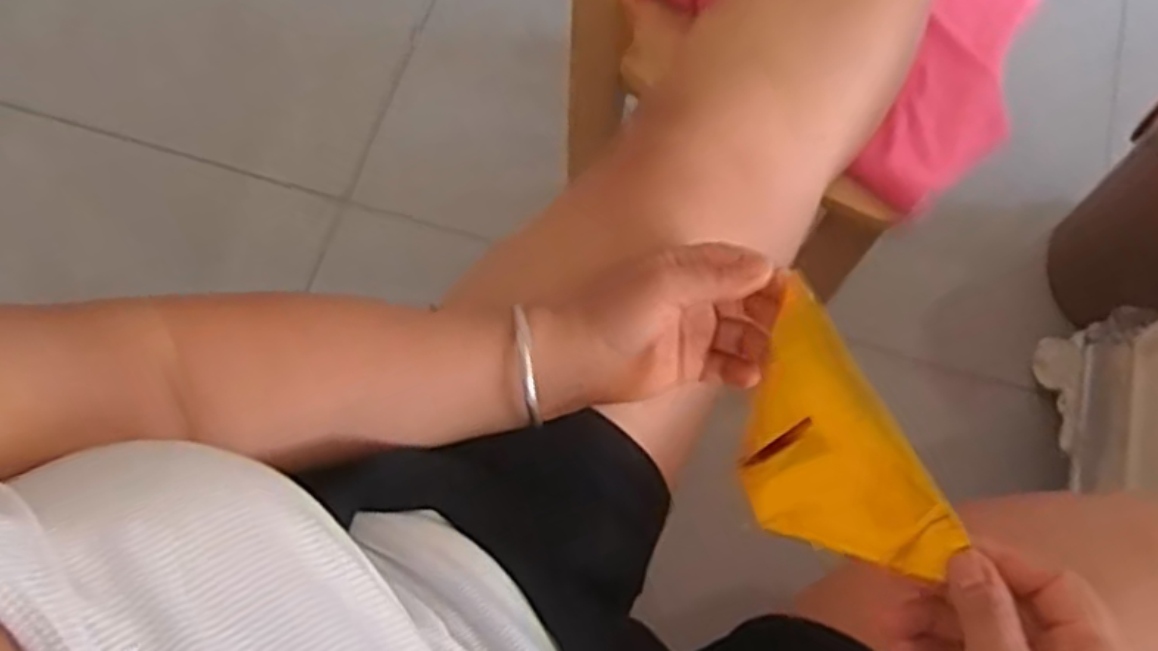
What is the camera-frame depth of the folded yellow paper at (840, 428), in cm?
44.6
